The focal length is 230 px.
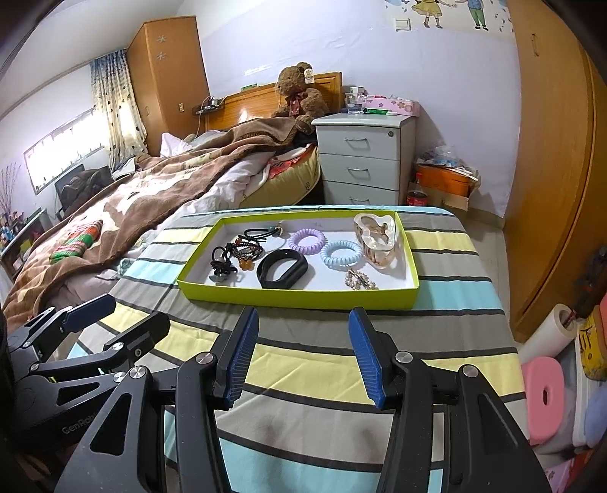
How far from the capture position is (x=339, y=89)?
110.8 centimetres

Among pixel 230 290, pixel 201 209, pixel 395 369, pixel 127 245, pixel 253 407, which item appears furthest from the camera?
pixel 201 209

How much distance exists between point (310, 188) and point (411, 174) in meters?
0.535

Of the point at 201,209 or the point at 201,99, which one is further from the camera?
the point at 201,99

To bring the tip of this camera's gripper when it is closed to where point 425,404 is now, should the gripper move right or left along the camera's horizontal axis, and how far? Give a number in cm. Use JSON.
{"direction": "right", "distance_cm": 3.4}

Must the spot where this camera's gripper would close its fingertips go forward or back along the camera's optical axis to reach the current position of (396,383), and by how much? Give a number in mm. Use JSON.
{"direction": "back", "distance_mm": 64}

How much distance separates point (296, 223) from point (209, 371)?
30.1 centimetres

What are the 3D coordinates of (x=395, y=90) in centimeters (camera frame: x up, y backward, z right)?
(93.0, -100.6, 53.1)

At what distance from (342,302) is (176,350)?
0.191 m

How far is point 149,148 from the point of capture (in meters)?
2.089

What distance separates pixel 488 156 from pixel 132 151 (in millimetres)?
3246

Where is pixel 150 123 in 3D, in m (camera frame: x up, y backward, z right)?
(1.398, -1.801, -1.617)

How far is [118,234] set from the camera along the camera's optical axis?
58.1 centimetres

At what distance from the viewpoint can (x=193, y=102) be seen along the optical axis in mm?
1734

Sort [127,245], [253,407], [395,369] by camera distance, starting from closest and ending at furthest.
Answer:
[395,369] < [253,407] < [127,245]

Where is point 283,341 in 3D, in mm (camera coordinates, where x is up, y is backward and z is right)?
(-86, -219, -18)

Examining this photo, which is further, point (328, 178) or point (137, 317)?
point (328, 178)

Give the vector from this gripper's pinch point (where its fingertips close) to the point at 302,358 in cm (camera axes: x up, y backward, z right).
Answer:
(-6.0, -7.3, -0.1)

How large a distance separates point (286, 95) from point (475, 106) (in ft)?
3.430

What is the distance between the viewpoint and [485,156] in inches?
35.74

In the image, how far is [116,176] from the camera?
1805 mm

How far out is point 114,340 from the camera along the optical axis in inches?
3.63

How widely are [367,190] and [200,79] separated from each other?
2052 mm

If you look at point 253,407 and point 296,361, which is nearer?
point 253,407

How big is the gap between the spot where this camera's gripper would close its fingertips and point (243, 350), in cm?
4.8

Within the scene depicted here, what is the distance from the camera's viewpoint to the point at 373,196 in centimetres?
102.2

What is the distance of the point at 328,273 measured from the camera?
281 mm
